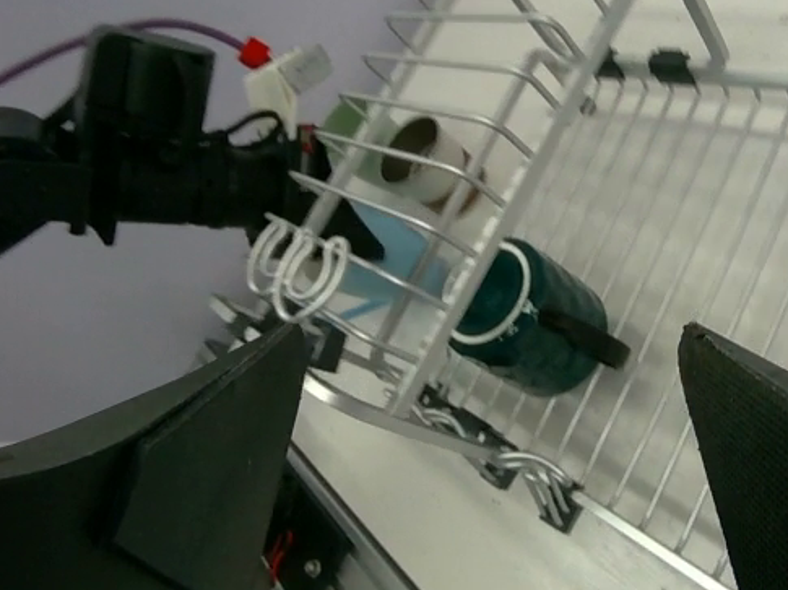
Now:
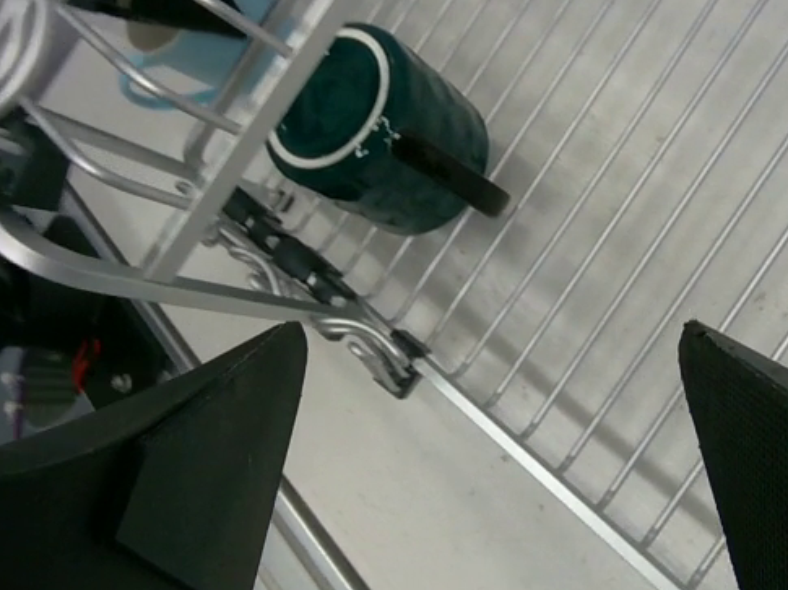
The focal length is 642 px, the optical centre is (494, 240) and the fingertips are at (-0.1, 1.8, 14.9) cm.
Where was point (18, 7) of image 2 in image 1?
[327, 246]
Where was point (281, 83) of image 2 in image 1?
[472, 276]
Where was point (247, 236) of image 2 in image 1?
[429, 406]
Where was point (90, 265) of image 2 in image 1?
[360, 403]
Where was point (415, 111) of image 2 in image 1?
[550, 291]
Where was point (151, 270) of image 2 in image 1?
[394, 409]
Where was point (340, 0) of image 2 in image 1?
[504, 219]
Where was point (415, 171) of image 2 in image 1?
[554, 336]
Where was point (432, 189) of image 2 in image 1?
[568, 352]
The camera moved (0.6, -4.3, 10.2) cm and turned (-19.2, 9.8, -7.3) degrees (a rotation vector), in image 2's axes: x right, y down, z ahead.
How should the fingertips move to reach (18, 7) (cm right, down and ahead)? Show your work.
In image 1: (327, 246)
Lens distortion: small
Without the rotation = (327, 246) rotated by (19.2, -9.8, 7.3) degrees = (203, -16)
Shift in x = 203 - 18 = 185 px
Pixels from centre = 203 - 494 = -291 px
Depth = (focal length * move right - pixels from centre * move ahead) / shift = (642 * 0.6 - (-291) * 10.2) / 185 = (385.2 - (-2968.2)) / 185 = 3353.4 / 185 = 18.1 cm
Right of the camera ~ -13.6 cm
Down from the camera ~ -6.7 cm
From the fingertips = (right, down, depth) - fingertips = (-13.6, -6.7, 18.1) - (-0.1, 1.8, 14.9) = (-13.5, -8.5, 3.2) cm
Would closing now pinch that exact spot? no
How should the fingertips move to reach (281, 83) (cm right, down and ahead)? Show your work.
In image 1: (472, 276)
Lens distortion: small
Without the rotation = (472, 276) rotated by (19.2, -9.8, 7.3) degrees = (366, 44)
Shift in x = 366 - 281 = 85 px
Pixels from centre = 366 - 494 = -128 px
Depth = (focal length * move right - pixels from centre * move ahead) / shift = (642 * 0.6 - (-128) * 10.2) / 85 = (385.2 - (-1305.6)) / 85 = 1690.8 / 85 = 19.9 cm
Right of the camera = (x - centre x) * depth / focal length = (281 - 494) * 19.9 / 642 = -6.6 cm
Down from the camera = (y - centre y) * depth / focal length = (83 - 240) * 19.9 / 642 = -4.9 cm
From the fingertips = (right, down, depth) - fingertips = (-6.6, -4.9, 19.9) - (-0.1, 1.8, 14.9) = (-6.5, -6.7, 5.0) cm
Would closing now pinch that exact spot? no
